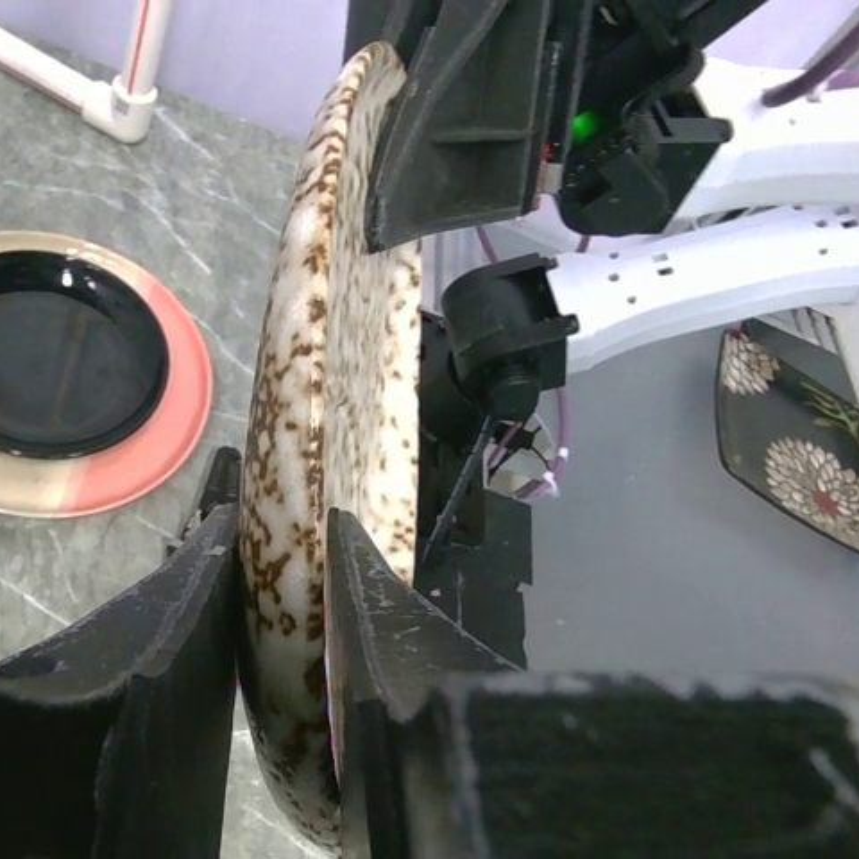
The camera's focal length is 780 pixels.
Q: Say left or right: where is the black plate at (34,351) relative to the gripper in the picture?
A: left
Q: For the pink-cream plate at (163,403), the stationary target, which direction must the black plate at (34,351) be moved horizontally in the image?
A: right
